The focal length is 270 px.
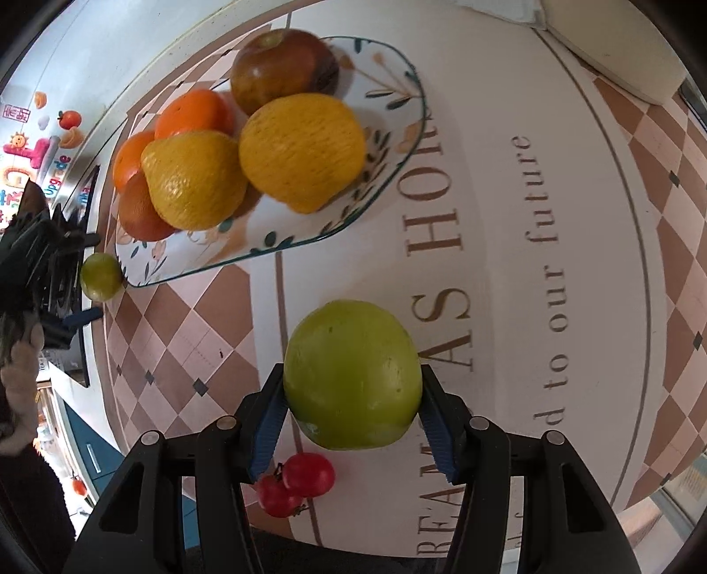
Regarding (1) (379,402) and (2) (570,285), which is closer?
(1) (379,402)

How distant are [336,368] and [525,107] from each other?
18.2cm

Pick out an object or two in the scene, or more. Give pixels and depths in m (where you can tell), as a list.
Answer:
- lettered round mat (508,221): 0.118 m
- flowered plate (398,88): 0.114 m
- big green apple (354,375): 0.084 m
- dark red-green apple (283,66)

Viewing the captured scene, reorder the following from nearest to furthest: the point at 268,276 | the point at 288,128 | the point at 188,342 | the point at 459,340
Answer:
the point at 288,128 → the point at 459,340 → the point at 268,276 → the point at 188,342

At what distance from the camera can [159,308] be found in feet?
0.64

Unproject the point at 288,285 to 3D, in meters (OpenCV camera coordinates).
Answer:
(-0.036, -0.008, 0.154)

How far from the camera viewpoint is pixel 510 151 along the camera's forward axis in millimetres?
117

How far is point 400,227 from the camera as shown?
5.34 inches

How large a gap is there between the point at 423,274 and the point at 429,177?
53 millimetres

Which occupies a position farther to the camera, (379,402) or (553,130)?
(553,130)

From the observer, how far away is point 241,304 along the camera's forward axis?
165 mm

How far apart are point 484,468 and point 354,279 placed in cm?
10.9

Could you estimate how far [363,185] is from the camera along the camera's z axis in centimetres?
12.3

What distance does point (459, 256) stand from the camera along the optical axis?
127mm

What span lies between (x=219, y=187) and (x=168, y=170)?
1.25 inches

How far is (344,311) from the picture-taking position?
98 mm

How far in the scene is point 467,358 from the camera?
0.407ft

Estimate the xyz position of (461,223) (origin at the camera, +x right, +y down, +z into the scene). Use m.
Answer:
(0.056, -0.038, 0.126)
